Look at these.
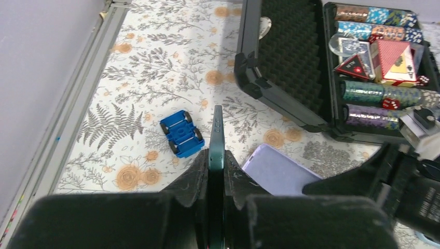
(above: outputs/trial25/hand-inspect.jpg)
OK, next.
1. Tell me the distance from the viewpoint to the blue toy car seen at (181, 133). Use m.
I'd estimate 0.397 meters.
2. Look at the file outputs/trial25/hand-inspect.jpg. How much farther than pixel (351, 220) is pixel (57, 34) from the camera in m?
Pixel (57, 34) is farther by 0.444 meters.
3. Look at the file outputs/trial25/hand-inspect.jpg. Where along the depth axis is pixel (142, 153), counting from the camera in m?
It's about 0.416 meters away.
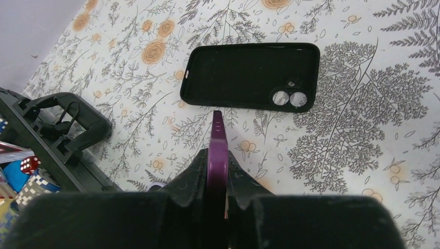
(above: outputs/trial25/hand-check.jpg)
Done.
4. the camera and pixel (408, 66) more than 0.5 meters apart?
No.
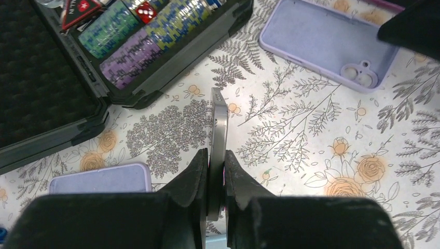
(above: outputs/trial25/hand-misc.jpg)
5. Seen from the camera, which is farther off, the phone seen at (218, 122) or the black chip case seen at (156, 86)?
The black chip case is further.
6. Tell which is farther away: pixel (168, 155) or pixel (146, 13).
It's pixel (168, 155).
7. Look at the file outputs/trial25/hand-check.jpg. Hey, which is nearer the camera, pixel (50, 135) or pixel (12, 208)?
Pixel (12, 208) is closer to the camera.
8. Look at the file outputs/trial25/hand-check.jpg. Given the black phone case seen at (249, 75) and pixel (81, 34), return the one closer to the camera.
The black phone case seen at (249, 75) is closest.
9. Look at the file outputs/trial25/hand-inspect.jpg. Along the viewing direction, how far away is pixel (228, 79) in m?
The depth is 0.486 meters.
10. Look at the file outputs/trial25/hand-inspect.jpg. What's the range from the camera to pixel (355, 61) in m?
Pixel (355, 61) sits about 0.429 meters away.
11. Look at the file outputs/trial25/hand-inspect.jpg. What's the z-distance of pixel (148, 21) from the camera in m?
I'd estimate 0.548 meters.
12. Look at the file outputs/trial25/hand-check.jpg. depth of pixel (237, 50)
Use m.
That's 0.264 meters.
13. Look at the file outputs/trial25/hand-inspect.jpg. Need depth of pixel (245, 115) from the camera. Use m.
0.452 meters from the camera.
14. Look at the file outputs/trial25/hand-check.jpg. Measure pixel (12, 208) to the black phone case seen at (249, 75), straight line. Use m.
Roughly 0.283 meters in a straight line.
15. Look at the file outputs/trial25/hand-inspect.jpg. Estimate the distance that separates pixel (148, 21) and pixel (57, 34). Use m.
I'd say 0.198 meters.
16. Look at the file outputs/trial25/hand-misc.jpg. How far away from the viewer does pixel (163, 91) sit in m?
I'd say 0.290 meters.
